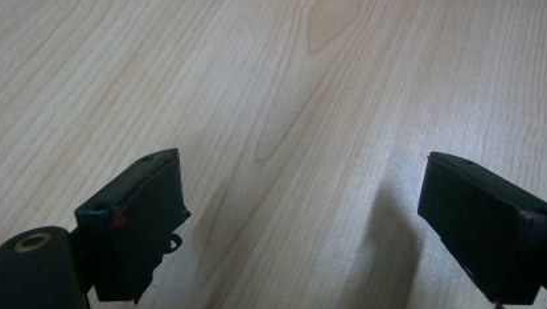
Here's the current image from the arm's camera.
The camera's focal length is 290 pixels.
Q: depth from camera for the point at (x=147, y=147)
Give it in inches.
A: Maybe 4.8 in.
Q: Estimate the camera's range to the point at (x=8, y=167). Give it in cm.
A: Estimated at 12.1 cm.
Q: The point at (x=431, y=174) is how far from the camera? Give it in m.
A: The point at (x=431, y=174) sits about 0.086 m away.
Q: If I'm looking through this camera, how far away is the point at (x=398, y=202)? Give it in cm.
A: About 10.8 cm.
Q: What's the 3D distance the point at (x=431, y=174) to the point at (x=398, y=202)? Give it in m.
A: It comes to 0.026 m.
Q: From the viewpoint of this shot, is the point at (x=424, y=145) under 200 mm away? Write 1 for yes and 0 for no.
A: 1
